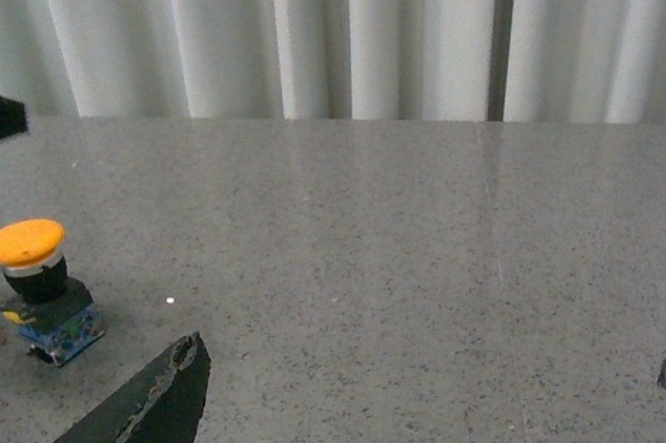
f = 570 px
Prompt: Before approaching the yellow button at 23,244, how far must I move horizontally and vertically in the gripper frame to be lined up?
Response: Left 19.0 centimetres; down 8.7 centimetres.

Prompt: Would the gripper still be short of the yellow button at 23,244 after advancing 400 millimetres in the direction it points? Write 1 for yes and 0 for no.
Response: 0

